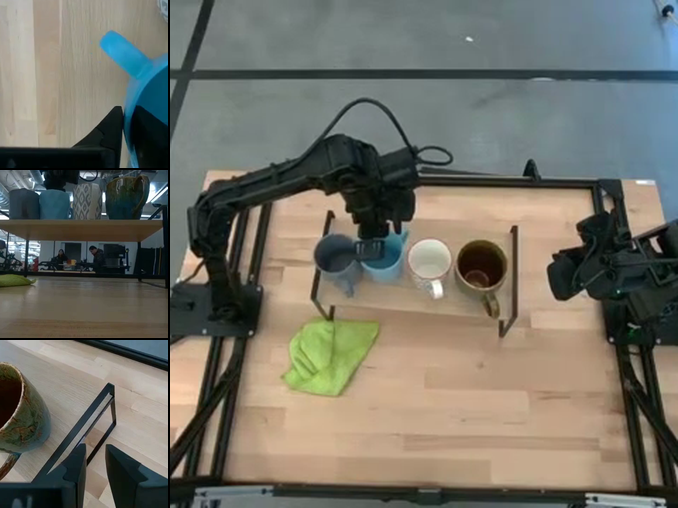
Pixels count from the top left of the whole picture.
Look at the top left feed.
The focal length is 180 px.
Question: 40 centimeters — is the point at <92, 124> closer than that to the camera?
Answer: yep

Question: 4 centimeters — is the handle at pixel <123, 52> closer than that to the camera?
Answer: nope

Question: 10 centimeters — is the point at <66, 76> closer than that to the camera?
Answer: nope

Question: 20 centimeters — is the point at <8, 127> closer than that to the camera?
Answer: nope

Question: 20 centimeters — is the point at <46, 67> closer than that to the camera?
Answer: nope

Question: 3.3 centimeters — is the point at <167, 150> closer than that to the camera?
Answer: nope

